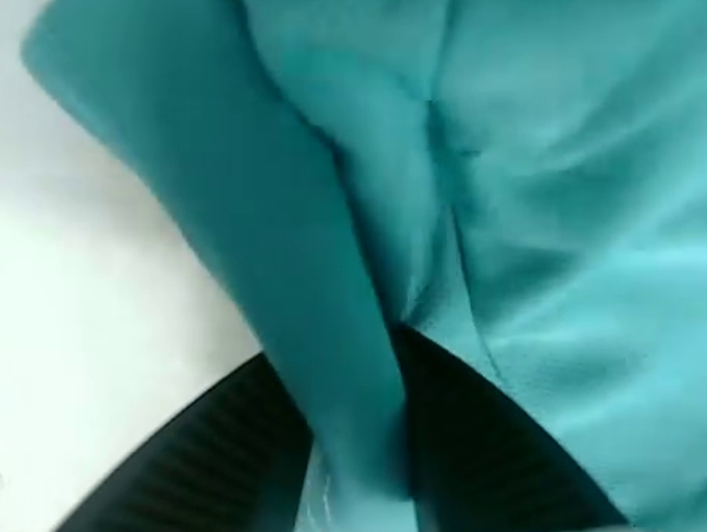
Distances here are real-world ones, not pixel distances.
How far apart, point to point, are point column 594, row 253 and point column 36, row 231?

9.7 centimeters

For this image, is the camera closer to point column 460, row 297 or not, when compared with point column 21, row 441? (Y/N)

Y

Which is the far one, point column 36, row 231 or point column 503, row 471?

point column 36, row 231

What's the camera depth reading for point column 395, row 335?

12.6 centimeters

